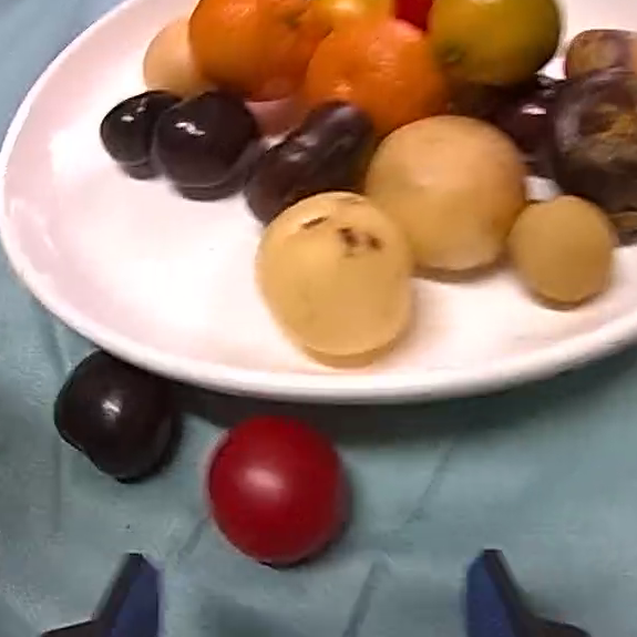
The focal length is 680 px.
If the gripper drifted off the red fruit at (276, 489) and ended up over the dark plum, which way did it drift, right or left?

Left.

Pulling the dark plum to centre it in the picture: is the trailing edge its right or left side?

Left.

